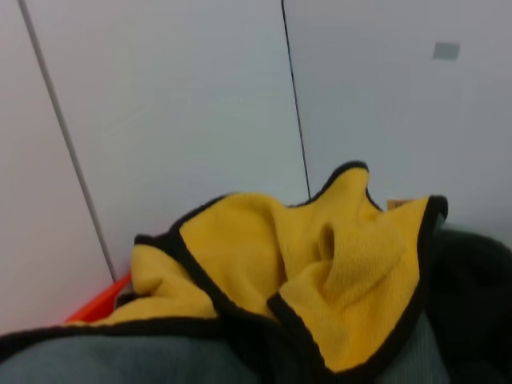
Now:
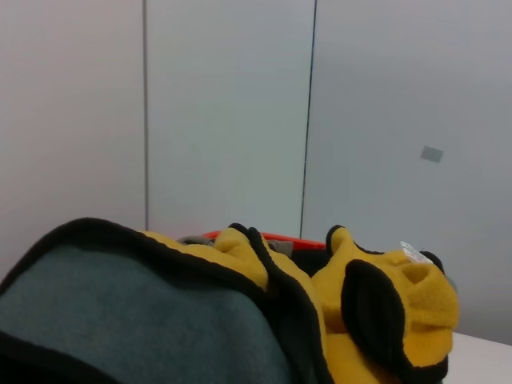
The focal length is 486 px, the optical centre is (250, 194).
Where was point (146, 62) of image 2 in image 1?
[32, 30]
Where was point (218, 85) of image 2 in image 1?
[154, 29]
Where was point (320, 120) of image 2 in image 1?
[300, 35]
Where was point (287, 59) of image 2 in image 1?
out of view
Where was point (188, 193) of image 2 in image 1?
[149, 183]
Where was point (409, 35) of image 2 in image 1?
out of view
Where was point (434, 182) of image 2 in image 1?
[453, 83]
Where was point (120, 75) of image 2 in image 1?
out of view
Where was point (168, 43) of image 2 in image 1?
out of view
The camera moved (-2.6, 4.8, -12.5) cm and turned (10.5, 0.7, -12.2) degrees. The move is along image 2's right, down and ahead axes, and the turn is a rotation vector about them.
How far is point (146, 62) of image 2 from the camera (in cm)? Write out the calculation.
Match in image 1: (32, 30)
Lens distortion: small
Corrected for the turn = (32, 30) rotated by (-10.5, -0.7, 12.2) degrees = (65, 83)
Shift in x = 65 - 146 = -81 px
Pixels from centre = 65 - 250 = -185 px
Depth = (focal length * move right - pixels from centre * move ahead) / shift = (486 * (-2.6) - (-185) * (-12.5)) / (-81) = (-1263.6 - 2312.5) / (-81) = -3576.1 / (-81) = 44.1 cm
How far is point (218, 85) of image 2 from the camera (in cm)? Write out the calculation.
Match in image 1: (154, 29)
Lens distortion: small
Corrected for the turn = (154, 29) rotated by (-10.5, -0.7, 12.2) degrees = (179, 107)
Shift in x = 179 - 218 = -39 px
Pixels from centre = 179 - 250 = -71 px
Depth = (focal length * move right - pixels from centre * move ahead) / shift = (486 * (-2.6) - (-71) * (-12.5)) / (-39) = (-1263.6 - 887.5) / (-39) = -2151.1 / (-39) = 55.2 cm
